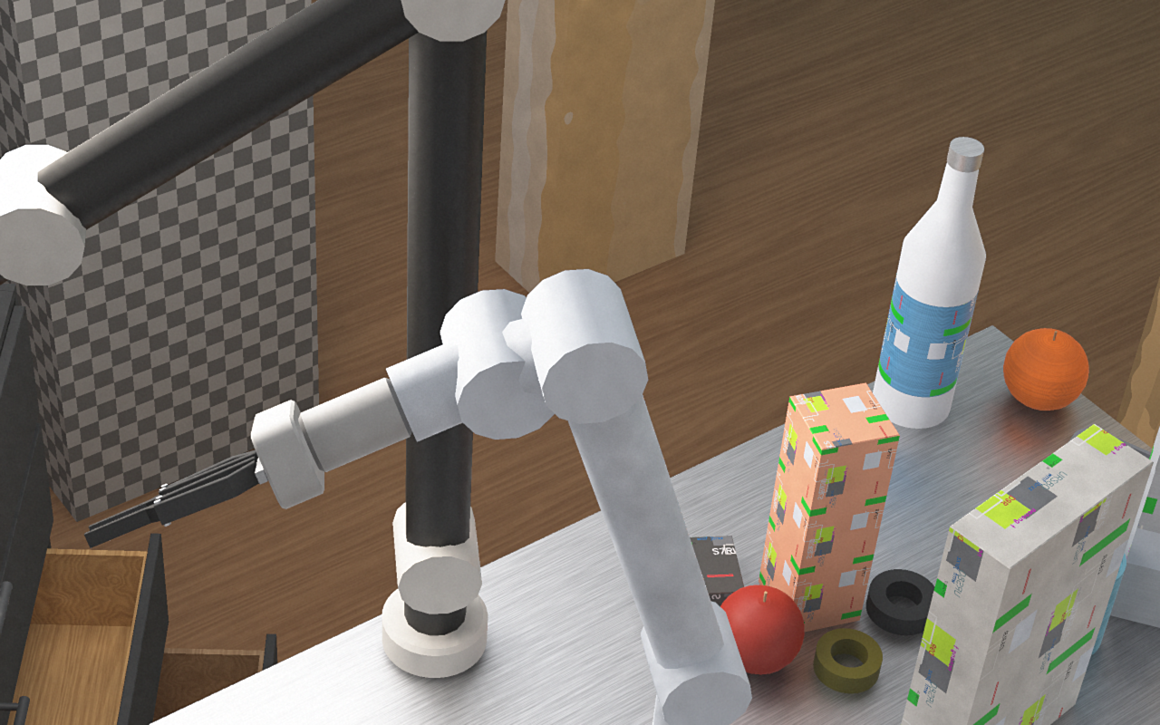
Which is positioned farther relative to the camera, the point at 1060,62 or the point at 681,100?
the point at 1060,62

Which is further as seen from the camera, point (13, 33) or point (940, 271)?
point (13, 33)

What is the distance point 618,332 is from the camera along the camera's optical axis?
4.433 feet

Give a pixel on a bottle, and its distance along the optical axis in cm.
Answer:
(933,299), 196.9 cm

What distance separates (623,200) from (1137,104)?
1221mm

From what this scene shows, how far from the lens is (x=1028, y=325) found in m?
3.66

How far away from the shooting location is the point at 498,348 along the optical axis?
4.554ft

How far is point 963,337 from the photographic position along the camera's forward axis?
2015 mm

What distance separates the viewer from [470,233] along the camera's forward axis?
1.52 metres

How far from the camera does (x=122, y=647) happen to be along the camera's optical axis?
8.319 ft

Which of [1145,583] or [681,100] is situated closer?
[1145,583]

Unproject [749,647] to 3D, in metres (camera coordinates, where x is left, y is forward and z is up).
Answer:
(-0.139, 1.778, -0.234)

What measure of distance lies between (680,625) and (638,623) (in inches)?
12.50

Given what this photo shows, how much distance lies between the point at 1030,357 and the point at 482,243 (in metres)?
1.79

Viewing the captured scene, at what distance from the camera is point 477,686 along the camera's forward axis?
1.79m

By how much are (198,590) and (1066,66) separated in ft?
7.01

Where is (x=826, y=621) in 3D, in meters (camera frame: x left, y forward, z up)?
(-0.211, 1.859, -0.222)

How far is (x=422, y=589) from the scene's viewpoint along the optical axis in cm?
173.0
